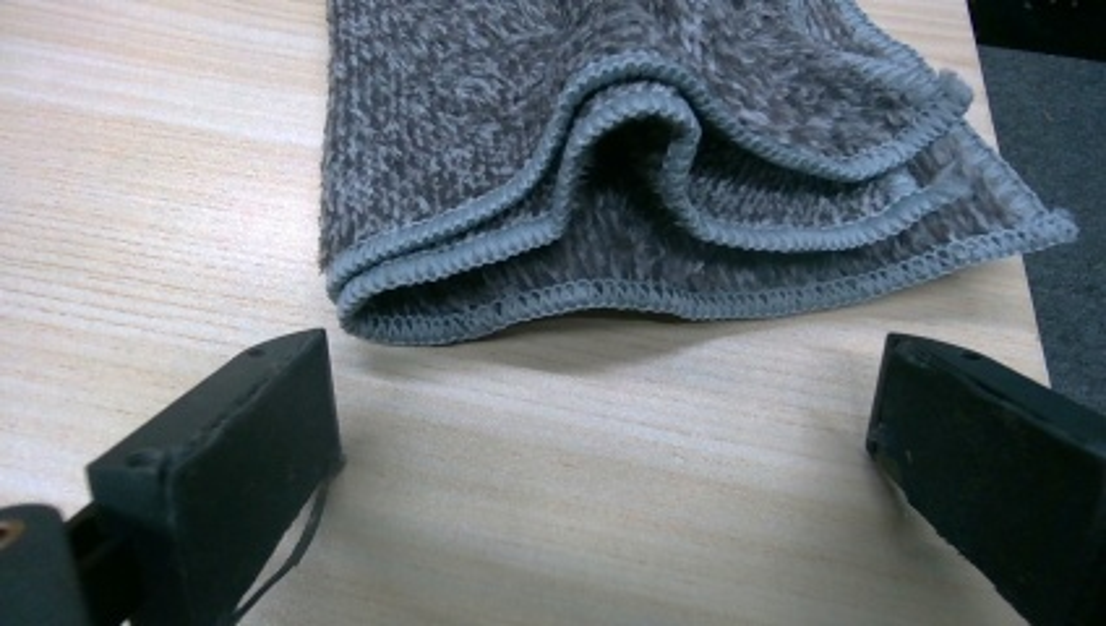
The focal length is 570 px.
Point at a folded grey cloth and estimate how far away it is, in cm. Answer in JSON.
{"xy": [653, 157], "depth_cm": 8.7}
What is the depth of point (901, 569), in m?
0.088
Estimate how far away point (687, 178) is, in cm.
8.9
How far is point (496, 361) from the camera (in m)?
0.105
